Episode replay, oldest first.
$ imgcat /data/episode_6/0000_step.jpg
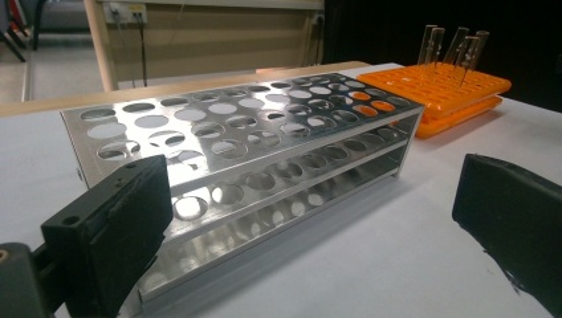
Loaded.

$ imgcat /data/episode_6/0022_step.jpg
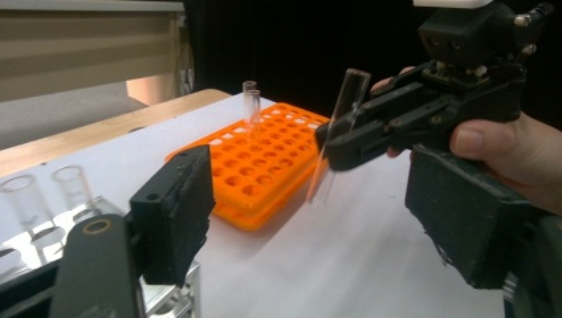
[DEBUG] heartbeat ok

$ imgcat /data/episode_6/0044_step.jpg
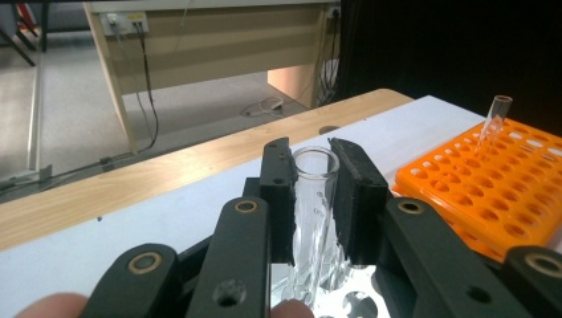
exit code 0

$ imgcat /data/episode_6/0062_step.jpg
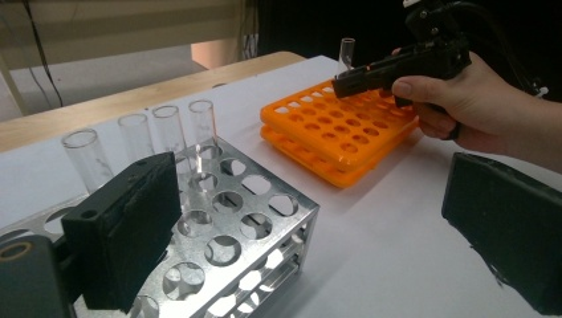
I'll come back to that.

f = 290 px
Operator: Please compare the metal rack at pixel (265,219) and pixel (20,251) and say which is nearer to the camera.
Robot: Pixel (20,251).
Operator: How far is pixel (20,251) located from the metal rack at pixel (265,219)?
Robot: 12.0 centimeters.
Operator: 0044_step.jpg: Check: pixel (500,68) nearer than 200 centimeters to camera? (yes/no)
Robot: Yes.
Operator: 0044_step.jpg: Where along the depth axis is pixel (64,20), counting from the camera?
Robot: 302.2 centimeters.
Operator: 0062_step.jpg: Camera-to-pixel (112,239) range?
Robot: 6.0 centimeters.
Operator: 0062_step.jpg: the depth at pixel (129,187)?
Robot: 7.0 centimeters.
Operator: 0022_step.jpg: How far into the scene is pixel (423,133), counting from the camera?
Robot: 17.1 centimeters.
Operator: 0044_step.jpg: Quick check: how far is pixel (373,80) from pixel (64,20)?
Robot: 335.4 centimeters.
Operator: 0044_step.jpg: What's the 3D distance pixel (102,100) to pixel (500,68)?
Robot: 229.3 centimeters.
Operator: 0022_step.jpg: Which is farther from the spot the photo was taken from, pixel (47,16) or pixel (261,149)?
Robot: Pixel (47,16).
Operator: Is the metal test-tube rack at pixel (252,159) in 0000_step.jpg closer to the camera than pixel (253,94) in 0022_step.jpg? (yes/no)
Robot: Yes.
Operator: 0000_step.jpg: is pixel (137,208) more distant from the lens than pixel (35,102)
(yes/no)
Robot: No.
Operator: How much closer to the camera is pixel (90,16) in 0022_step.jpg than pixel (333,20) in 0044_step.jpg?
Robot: 34.9 centimeters.
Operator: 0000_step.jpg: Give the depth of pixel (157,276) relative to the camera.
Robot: 14.5 centimeters.
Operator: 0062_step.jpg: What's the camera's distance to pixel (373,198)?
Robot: 29.5 centimeters.
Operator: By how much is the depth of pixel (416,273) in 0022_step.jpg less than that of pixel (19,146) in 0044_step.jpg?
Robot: 124.2 centimeters.
